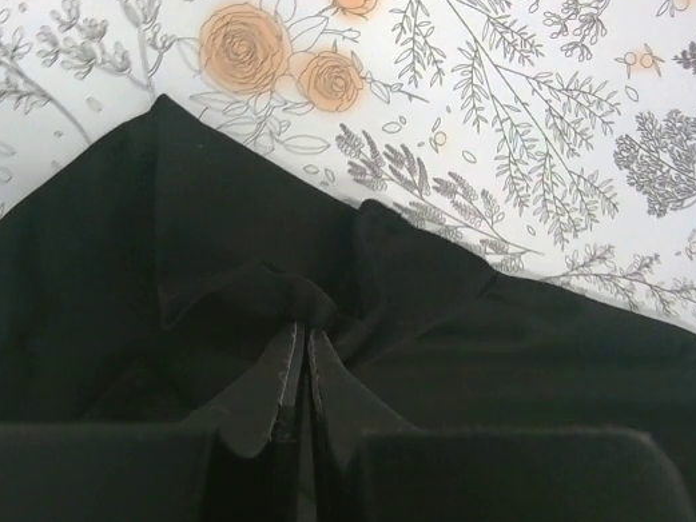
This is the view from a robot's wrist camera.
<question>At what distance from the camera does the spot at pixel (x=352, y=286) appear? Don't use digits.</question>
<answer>Nine inches.</answer>
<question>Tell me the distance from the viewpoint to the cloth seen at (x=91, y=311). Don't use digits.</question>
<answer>Eight inches.</answer>
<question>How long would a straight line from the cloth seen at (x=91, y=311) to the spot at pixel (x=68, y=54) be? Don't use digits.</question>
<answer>Four inches.</answer>
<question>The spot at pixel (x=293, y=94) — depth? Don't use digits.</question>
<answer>Nine inches.</answer>
